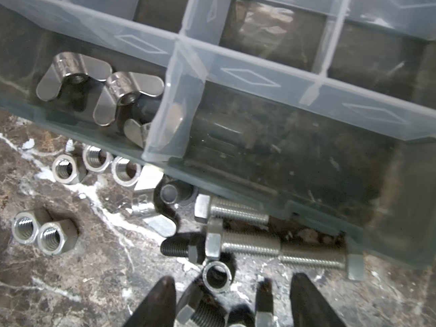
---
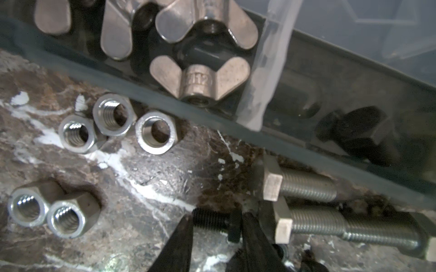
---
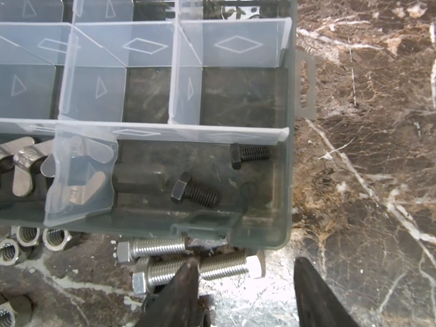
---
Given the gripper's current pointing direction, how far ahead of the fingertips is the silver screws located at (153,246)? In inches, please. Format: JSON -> {"estimate_in": 1.9}
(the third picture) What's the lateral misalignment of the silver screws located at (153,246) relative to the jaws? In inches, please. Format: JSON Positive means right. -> {"right_in": -2.8}
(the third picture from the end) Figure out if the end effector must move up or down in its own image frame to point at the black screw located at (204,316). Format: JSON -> {"estimate": "down"}
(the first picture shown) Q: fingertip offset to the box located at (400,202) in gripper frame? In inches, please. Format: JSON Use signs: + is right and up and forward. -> {"right_in": 4.1, "up_in": 0.0, "forward_in": 2.0}
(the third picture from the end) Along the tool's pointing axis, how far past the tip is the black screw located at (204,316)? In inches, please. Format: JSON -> {"estimate_in": 1.2}
